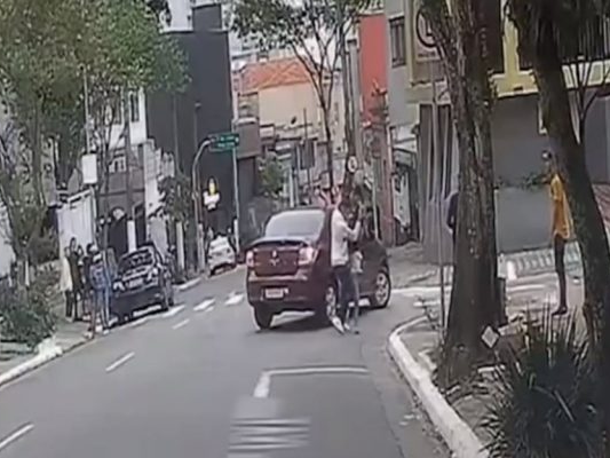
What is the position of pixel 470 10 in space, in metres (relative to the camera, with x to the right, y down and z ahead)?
(1.68, -2.21, 16.50)

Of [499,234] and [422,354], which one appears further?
[499,234]

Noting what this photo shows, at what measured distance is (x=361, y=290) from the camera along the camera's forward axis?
28964 millimetres

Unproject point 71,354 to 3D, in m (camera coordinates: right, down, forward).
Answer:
(-4.15, 2.23, 28.85)

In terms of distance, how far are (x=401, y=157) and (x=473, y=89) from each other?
1735 inches

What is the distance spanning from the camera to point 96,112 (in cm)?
4348

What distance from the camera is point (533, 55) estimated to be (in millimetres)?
9114

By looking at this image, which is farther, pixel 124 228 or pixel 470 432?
pixel 124 228

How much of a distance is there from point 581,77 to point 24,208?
2414cm

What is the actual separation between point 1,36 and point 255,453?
18.2 m

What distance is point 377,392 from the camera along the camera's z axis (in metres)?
18.7

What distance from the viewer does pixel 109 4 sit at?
126 ft

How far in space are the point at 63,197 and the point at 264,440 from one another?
32.9 m

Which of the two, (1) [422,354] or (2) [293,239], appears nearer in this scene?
(1) [422,354]

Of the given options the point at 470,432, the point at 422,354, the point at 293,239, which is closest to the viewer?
the point at 470,432

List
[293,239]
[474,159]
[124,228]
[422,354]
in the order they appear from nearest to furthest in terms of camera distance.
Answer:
[474,159] < [422,354] < [293,239] < [124,228]

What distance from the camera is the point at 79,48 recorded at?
1363 inches

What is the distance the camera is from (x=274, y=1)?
56930 mm

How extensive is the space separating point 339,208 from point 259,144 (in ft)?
170

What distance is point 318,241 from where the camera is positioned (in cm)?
2783

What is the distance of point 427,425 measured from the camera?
15.8 meters

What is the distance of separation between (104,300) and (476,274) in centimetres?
1914

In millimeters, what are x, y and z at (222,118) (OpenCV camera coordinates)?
(-3603, -4829, 70969)
